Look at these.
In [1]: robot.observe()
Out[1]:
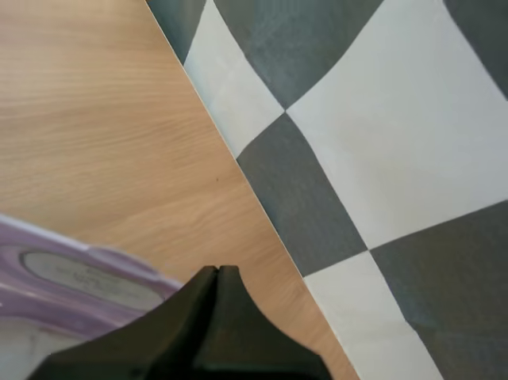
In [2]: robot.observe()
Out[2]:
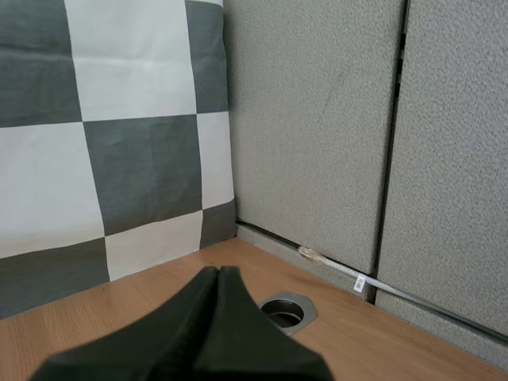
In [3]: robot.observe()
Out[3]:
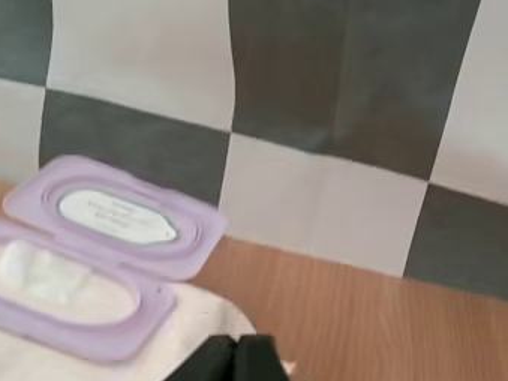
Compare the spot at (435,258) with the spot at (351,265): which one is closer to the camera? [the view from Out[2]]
The spot at (435,258).

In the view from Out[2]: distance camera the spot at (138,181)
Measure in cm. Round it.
Approximately 44 centimeters.

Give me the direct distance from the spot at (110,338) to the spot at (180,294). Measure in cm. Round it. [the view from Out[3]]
Approximately 4 centimeters.

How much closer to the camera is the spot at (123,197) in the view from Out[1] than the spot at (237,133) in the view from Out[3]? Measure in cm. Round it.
19 centimeters.

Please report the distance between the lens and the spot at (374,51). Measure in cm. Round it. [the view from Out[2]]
Approximately 34 centimeters.

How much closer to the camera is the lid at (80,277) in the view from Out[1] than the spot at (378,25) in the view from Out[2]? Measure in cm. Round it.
11 centimeters.

